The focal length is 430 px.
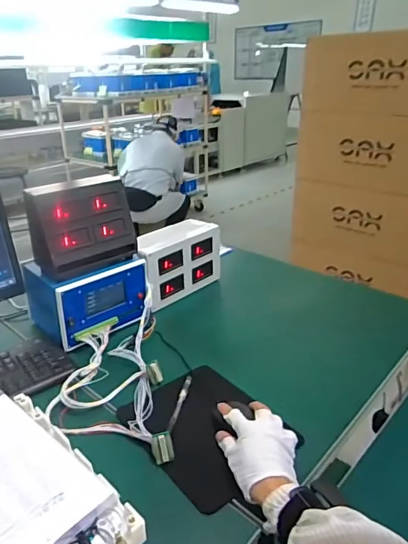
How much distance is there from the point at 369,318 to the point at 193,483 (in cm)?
72.2

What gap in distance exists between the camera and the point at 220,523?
54.0 cm

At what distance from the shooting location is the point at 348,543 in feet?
1.465

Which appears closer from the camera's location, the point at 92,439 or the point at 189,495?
the point at 189,495

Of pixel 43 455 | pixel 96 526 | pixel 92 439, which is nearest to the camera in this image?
pixel 96 526

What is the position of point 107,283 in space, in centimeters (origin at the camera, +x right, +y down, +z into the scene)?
(-19.5, 2.4, 86.8)

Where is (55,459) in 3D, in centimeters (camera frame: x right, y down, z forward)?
(-14.9, 18.6, 42.9)

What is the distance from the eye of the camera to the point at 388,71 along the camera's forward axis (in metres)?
1.709

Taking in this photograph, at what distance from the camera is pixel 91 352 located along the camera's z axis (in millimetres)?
833

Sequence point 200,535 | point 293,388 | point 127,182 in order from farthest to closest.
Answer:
point 127,182, point 293,388, point 200,535

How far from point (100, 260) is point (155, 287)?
15.3cm

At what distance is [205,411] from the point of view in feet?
2.243

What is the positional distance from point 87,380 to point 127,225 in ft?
1.047

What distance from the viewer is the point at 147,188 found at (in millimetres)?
2717

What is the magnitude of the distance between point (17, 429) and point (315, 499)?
339mm

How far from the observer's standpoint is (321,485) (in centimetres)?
55.0

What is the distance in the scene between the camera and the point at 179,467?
0.602 meters

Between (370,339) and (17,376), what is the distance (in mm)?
862

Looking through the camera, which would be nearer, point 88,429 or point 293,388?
point 88,429

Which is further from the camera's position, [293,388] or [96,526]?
[293,388]

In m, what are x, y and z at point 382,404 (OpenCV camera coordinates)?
(0.416, 0.309, 1.048)

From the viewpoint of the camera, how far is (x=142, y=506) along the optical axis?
56.3cm

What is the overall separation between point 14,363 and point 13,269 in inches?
8.17
